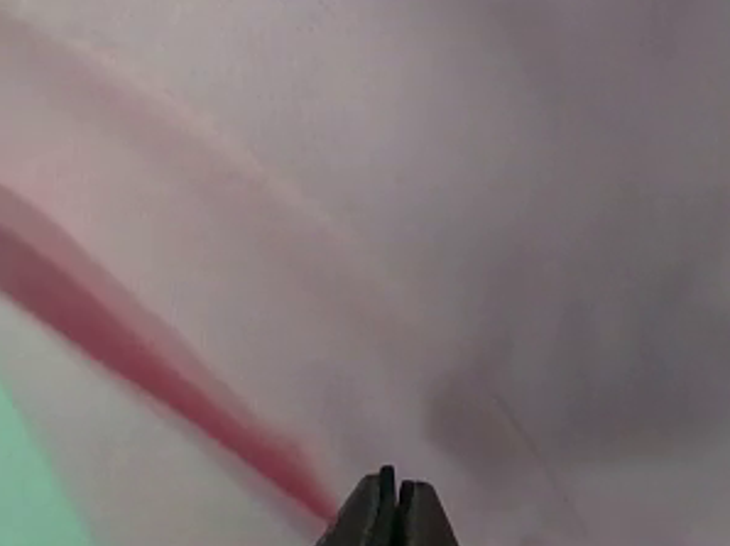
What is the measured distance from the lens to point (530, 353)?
0.16 m

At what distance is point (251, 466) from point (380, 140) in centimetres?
7.1

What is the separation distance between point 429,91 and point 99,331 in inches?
2.80

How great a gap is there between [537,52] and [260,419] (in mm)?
81

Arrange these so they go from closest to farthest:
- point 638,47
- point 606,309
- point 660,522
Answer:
point 638,47 → point 606,309 → point 660,522

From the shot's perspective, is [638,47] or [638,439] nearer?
[638,47]

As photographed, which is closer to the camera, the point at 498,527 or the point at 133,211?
the point at 133,211

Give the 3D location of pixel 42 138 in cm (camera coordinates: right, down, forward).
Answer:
(-4.8, -2.0, 15.1)

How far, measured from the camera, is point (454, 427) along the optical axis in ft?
0.56

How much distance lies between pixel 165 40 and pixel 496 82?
0.153 ft

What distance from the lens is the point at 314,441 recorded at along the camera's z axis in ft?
0.58

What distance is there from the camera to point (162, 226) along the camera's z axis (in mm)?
156

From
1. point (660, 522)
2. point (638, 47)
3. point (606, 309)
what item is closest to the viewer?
point (638, 47)

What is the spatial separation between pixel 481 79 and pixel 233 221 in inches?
1.76

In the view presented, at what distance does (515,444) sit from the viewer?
171 millimetres

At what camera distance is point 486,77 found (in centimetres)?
13.8

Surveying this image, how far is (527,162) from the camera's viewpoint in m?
0.14

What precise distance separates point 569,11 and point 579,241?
0.04 metres

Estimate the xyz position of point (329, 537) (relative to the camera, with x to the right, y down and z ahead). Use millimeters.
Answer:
(-4, 32, 113)

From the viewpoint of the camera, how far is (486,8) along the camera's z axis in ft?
0.44

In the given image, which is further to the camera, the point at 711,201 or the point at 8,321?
the point at 8,321

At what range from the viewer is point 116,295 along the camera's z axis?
16.4 cm

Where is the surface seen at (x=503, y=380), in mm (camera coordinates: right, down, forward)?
(24, 19, 165)
